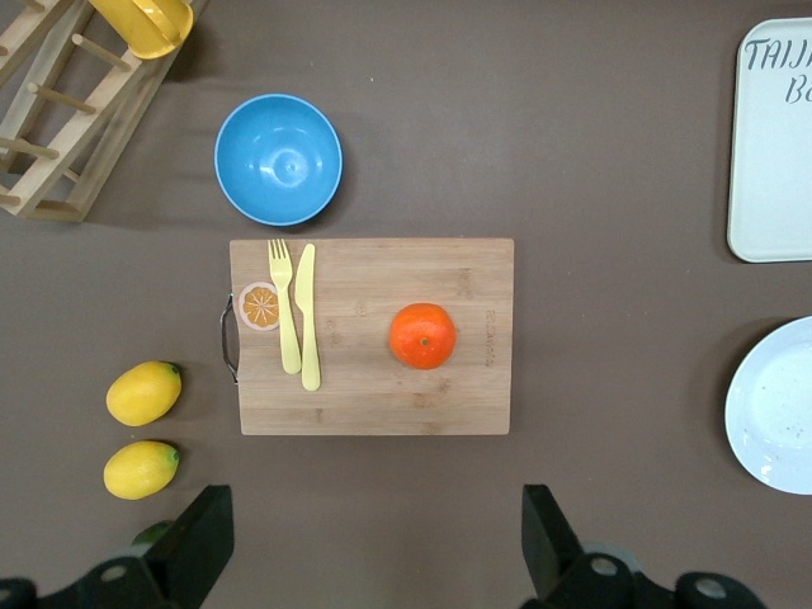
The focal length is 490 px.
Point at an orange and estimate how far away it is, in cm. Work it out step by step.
Location: (421, 330)
Edge pixels: (390, 336), (456, 336)
Apparent size = 456 - 390 = 66 px
Real size ≈ 7.2 cm
Depth = focal length * real size / apparent size = 490 * 7.2 / 66 = 53.5 cm
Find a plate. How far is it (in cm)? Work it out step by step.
Location: (768, 411)
Edge pixels: (768, 334), (768, 485)
Apparent size = 485 - 334 = 151 px
Real size ≈ 19.0 cm
Depth = focal length * real size / apparent size = 490 * 19.0 / 151 = 61.7 cm
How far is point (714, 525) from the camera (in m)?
0.63
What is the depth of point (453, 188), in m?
0.57
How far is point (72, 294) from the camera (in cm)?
58.5
